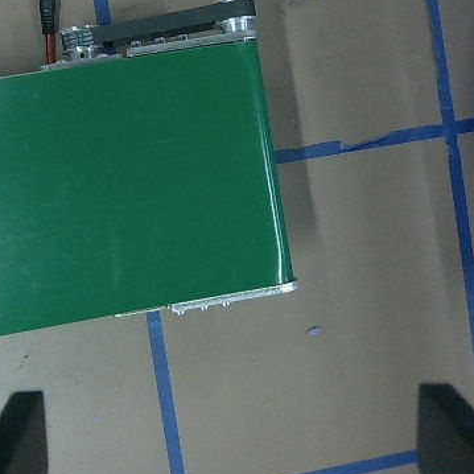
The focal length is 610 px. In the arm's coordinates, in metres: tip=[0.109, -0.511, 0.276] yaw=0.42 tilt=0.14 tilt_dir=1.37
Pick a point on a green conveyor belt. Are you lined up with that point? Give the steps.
Green conveyor belt: at (8, 215)
Where the gripper would land: (175, 277)
Error right in the image ~ -0.098 m
Error up in the image ~ 0.040 m
Image right, in the arm's axes = (cos(yaw), sin(yaw)) = (cos(0.42), sin(0.42)) = (0.913, 0.408)
Image up, in the arm's axes = (-sin(yaw), cos(yaw)) = (-0.408, 0.913)
Move = error right * image right + error up * image up = -0.098 * (0.913, 0.408) + 0.040 * (-0.408, 0.913) = (-0.106, -0.003) m
Goal = tip + move = (0.109, -0.511) + (-0.106, -0.003) = (0.003, -0.514) m
Length of the move = sqrt((-0.106)**2 + (-0.003)**2) = 0.106 m
Lined up (within 0.02 m)? 0.106 >= 0.02, so no
